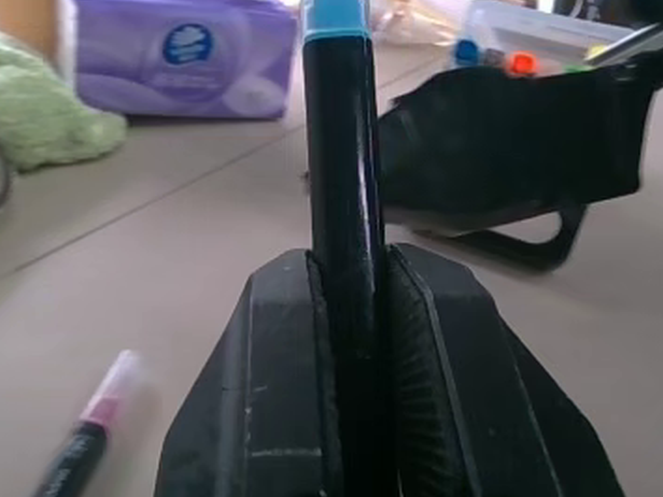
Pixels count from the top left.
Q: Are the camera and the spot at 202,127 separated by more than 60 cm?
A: No.
